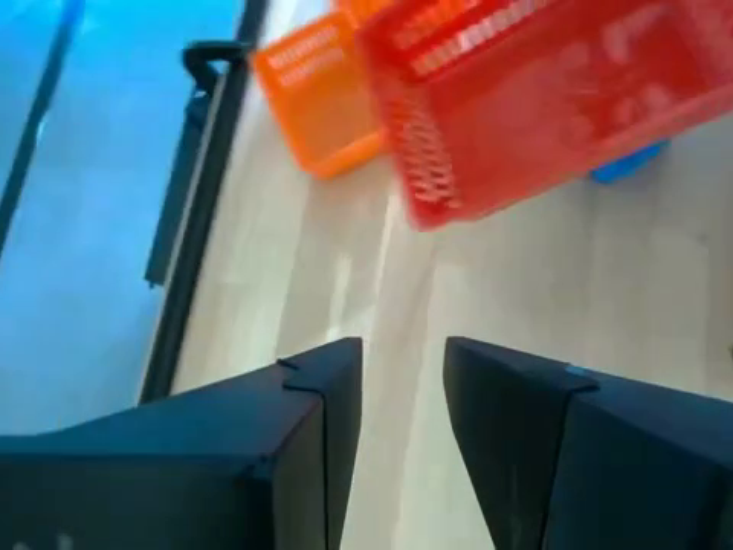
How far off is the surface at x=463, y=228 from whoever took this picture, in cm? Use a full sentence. Looking through the camera, the surface at x=463, y=228 is about 49.4 cm away.
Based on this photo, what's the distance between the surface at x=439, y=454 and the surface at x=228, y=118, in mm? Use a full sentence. Taking depth into account, the surface at x=439, y=454 and the surface at x=228, y=118 are 428 mm apart.
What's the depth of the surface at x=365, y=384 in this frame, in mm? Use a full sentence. Measured from the camera, the surface at x=365, y=384 is 467 mm away.
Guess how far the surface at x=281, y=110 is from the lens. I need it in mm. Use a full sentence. The distance between the lens and the surface at x=281, y=110 is 536 mm.
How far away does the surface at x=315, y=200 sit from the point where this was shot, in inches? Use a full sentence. The depth of the surface at x=315, y=200 is 20.9 in.
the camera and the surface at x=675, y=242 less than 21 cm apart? No.
